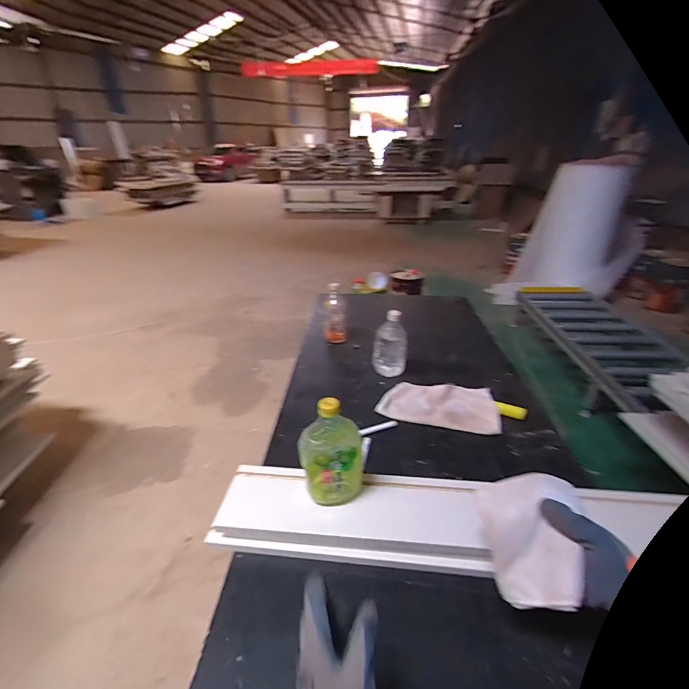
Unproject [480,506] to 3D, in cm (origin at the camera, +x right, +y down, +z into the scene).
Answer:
(18.1, 21.8, 48.7)

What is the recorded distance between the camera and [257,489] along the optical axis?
0.648 metres

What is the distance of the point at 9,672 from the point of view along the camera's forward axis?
1.081 m

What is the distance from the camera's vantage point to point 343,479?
0.605 m

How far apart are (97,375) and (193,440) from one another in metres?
0.855

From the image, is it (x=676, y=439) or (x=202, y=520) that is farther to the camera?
(x=202, y=520)

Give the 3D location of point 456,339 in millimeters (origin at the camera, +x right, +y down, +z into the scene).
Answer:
(430, -13, 1407)

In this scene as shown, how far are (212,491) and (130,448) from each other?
1.844ft

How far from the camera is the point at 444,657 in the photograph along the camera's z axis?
18.65 inches

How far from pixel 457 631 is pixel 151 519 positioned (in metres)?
1.439

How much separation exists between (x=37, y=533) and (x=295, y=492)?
1.581m

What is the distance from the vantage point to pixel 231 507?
62.3 cm

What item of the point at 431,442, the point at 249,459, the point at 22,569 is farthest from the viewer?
the point at 249,459

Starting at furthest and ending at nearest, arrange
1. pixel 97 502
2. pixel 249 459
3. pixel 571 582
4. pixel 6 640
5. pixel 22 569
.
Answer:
pixel 249 459
pixel 97 502
pixel 22 569
pixel 6 640
pixel 571 582

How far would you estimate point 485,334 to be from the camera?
148.3cm

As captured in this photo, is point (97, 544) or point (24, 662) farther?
point (97, 544)

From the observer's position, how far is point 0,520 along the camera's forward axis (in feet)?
4.790

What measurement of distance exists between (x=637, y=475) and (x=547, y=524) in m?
1.815

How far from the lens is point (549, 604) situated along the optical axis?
428mm

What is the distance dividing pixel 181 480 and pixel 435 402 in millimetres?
1347

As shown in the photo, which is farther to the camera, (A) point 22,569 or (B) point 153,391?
(B) point 153,391

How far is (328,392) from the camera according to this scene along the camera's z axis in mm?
974

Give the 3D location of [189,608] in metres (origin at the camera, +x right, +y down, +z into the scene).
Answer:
(-0.520, 0.891, 1.223)
